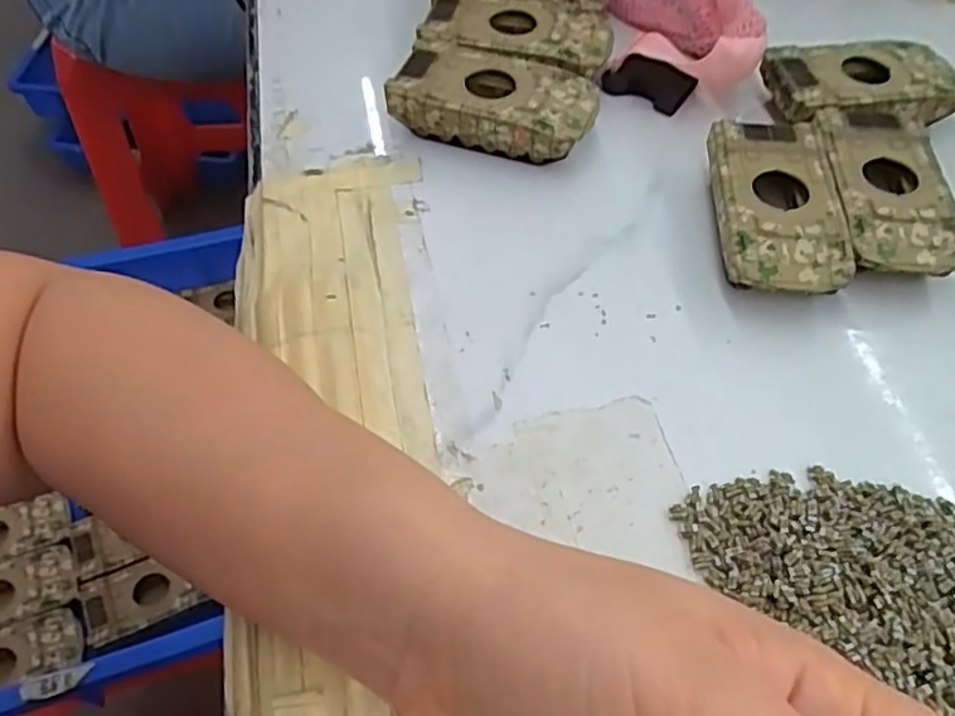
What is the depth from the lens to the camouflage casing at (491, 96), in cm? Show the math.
Opposite edges: (389, 78), (591, 127)
True size across the view: about 10.3 cm
Size in pixels = sqrt((591 - 389)^2 + (127 - 78)^2) = 208 px
Focal length: about 710 px
Depth = focal length * true size / size in pixels = 710 * 10.3 / 208 = 35.2 cm
